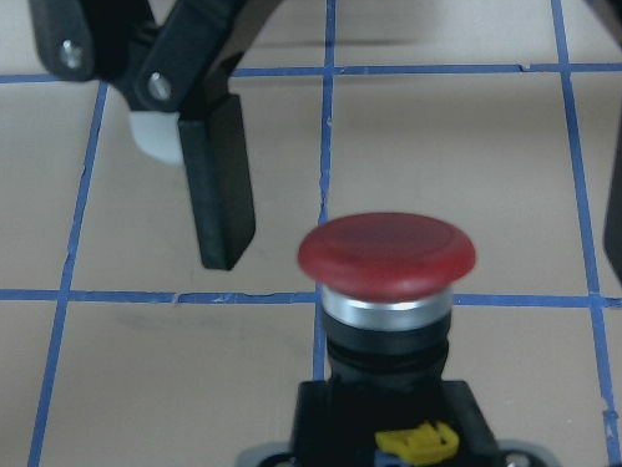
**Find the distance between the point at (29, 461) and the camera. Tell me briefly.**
The point at (29, 461) sits about 19.5 inches away.

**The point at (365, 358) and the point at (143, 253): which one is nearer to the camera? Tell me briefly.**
I'd say the point at (365, 358).

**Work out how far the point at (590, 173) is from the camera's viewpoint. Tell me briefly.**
It's about 19.9 inches away.

